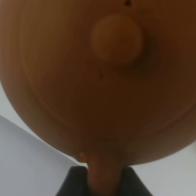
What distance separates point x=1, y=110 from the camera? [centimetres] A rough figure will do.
32 cm
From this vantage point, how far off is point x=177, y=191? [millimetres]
310 mm
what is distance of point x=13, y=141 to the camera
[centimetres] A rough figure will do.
33 cm
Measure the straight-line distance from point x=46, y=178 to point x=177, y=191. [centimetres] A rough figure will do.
13 cm
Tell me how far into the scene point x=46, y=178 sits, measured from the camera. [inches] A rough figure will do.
13 in
